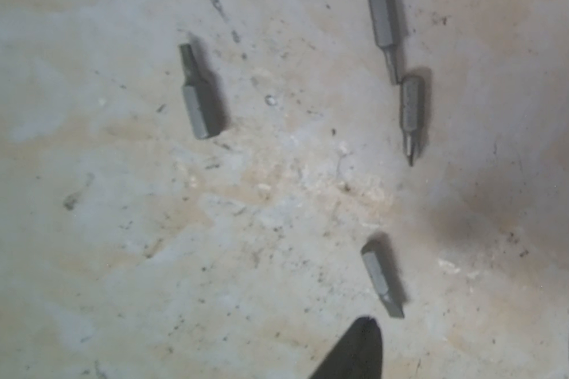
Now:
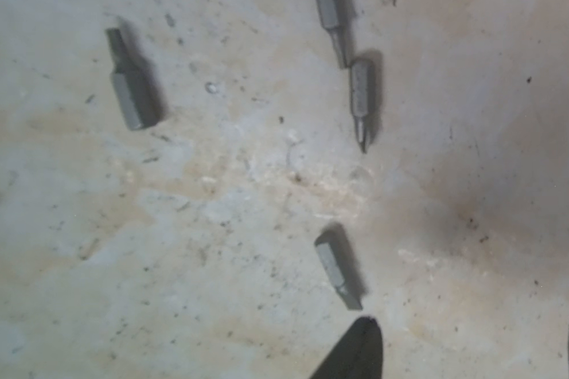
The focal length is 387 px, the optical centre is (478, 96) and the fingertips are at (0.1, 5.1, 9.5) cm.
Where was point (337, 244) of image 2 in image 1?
[382, 253]
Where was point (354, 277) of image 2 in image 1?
[397, 286]
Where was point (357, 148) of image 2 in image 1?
[404, 160]
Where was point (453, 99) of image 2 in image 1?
[498, 116]
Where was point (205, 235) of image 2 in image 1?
[258, 239]
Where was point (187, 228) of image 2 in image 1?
[242, 232]
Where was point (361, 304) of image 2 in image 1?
[402, 312]
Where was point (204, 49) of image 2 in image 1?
[265, 63]
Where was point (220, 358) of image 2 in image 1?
[267, 357]
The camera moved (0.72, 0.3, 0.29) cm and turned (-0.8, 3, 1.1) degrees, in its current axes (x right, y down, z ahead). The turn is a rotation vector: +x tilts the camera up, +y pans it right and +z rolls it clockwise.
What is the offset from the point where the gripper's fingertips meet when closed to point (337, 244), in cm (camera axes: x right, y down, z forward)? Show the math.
Same point in image 1: (382, 253)
Lens distortion: small
Without the rotation = (382, 253) rotated by (0.8, -3, -1.1) degrees = (364, 251)
Shift in x = 364 - 337 = 27 px
Pixels from centre = 364 - 478 = -114 px
Depth = (focal length * move right - pixels from centre * move ahead) / shift = (387 * 0.72 - (-114) * 0.29) / 27 = (278.64 - (-33.06)) / 27 = 311.7 / 27 = 11.5 cm
Right of the camera ~ -4.2 cm
Down from the camera ~ 4.1 cm
From the fingertips = (right, down, depth) - fingertips = (-4.2, 4.1, 11.5) - (0.1, 5.1, 9.5) = (-4.3, -1.0, 2.0) cm
If I closed now, would that point be between the fingertips? no
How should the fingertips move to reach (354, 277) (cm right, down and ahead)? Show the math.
Same point in image 1: (397, 286)
Lens distortion: small
Without the rotation = (397, 286) rotated by (0.8, -3, -1.1) degrees = (380, 283)
Shift in x = 380 - 354 = 26 px
Pixels from centre = 380 - 478 = -98 px
Depth = (focal length * move right - pixels from centre * move ahead) / shift = (387 * 0.72 - (-98) * 0.29) / 26 = (278.64 - (-28.42)) / 26 = 307.06 / 26 = 11.8 cm
Right of the camera ~ -3.8 cm
Down from the camera ~ 5.1 cm
From the fingertips = (right, down, depth) - fingertips = (-3.8, 5.1, 11.8) - (0.1, 5.1, 9.5) = (-3.9, 0.0, 2.3) cm
If I closed now, would that point be between the fingertips? no
